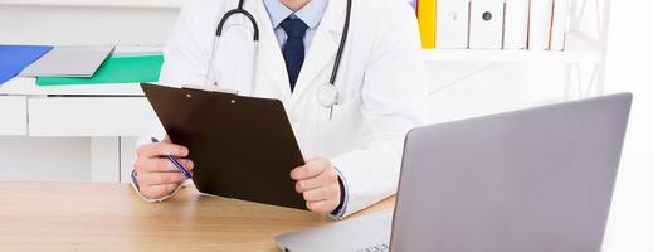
Prompt: Which is nearer in depth, the white shelf located at [568, 56] or the pen located at [175, 163]? Return JSON.
Response: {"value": "pen"}

Prompt: narrower than 0.3 m, the black clipboard located at [233, 143]? Return JSON.
Response: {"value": true}

Prompt: With the gripper opened to 0.03 m, will the sleeve cuff located at [145, 198] fit between the fingers? Return JSON.
Response: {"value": false}

Prompt: what length is the black clipboard located at [233, 143]
(in meters) Return JSON.
Response: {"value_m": 0.34}

Prompt: Kindly provide the distance between the clipboard clip located at [209, 88] and the sleeve cuff located at [145, 198]. (in meters) Return JSON.
Response: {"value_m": 0.31}

